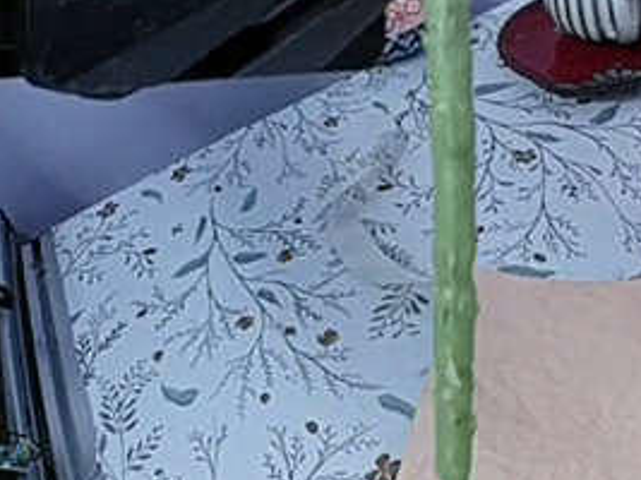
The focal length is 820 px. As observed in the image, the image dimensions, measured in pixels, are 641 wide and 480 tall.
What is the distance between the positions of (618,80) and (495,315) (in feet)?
0.71

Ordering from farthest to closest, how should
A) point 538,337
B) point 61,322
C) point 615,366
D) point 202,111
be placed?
point 202,111, point 61,322, point 538,337, point 615,366

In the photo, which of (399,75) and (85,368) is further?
(399,75)

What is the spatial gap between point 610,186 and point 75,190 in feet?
1.48

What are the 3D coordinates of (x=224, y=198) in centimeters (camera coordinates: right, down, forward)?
(-6.9, -3.0, 58.3)

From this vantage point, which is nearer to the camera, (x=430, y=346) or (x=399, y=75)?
(x=430, y=346)

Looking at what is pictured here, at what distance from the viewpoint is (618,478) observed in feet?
1.08

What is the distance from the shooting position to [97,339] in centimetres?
50.9

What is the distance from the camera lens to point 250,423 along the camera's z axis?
0.42 meters

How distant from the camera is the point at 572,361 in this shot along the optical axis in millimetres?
382

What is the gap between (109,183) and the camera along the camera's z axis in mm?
702

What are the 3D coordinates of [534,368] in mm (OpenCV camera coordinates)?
(103, 63, 385)

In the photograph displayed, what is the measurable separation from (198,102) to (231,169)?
0.374 feet

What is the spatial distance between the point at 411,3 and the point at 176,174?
22.8 centimetres

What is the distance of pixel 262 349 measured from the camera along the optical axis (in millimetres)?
460

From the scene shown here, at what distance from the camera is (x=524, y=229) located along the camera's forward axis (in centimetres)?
46.6

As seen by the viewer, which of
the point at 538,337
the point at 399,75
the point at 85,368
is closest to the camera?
the point at 538,337

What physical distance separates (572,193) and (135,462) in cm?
29.5

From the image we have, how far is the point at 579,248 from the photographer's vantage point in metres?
0.44

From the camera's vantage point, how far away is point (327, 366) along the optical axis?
43.6 cm

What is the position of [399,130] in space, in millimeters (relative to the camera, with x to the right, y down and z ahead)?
(56, -78, 578)

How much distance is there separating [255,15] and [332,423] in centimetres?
32.8

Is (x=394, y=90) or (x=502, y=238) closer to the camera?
(x=502, y=238)
